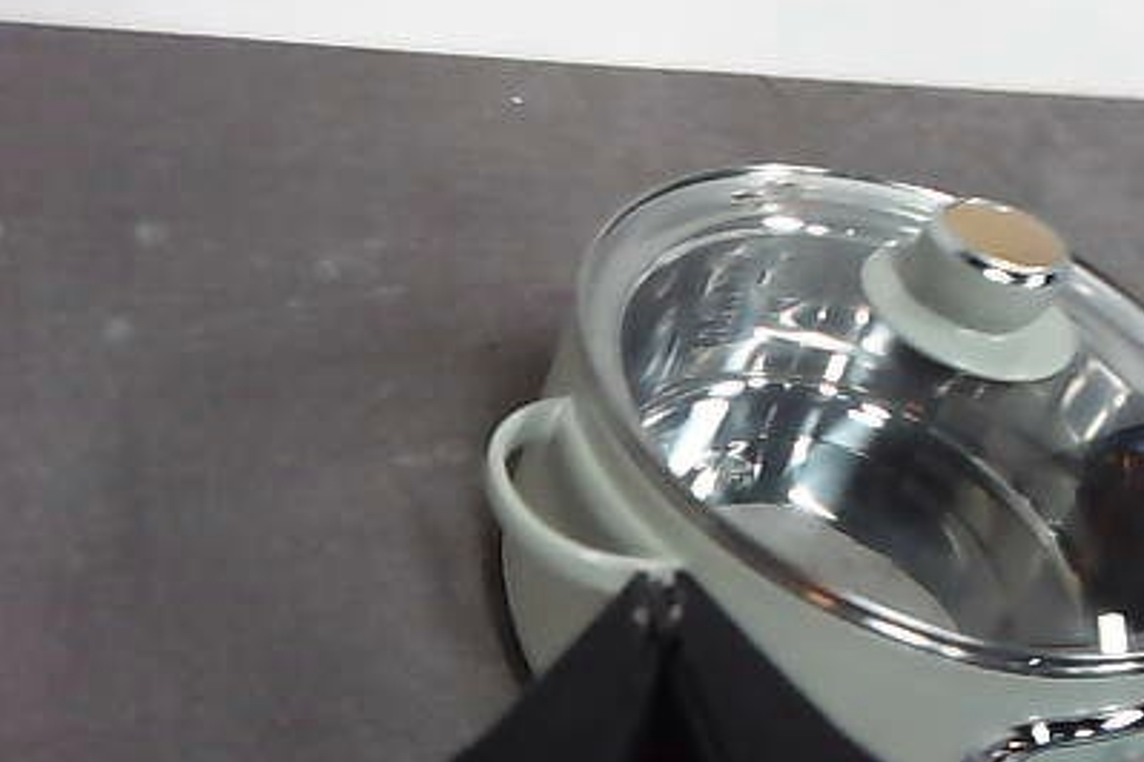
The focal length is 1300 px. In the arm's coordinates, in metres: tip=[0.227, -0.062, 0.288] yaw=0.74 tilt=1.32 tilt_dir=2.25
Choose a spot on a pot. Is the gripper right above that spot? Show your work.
Pot: at (583, 525)
Spot straight below the gripper: below the picture
Gap right in the picture ≈ 0.016 m
Gap up in the picture ≈ 0.188 m
Picture right, in the arm's axes = (cos(yaw), sin(yaw)) = (cos(0.74), sin(0.74)) = (0.738, 0.674)
Picture up, in the arm's axes = (-sin(yaw), cos(yaw)) = (-0.674, 0.738)
Move = gap right × picture right + gap up × picture up = 0.016 × (0.738, 0.674) + 0.188 × (-0.674, 0.738) = (-0.115, 0.150) m
Target = tip + move = (0.227, -0.062) + (-0.115, 0.150) = (0.112, 0.088) m
Length of the move = √((-0.115)² + 0.150²) = 0.189 m
Lined up (within 0.02 m)? 0.189 ≥ 0.02, so no
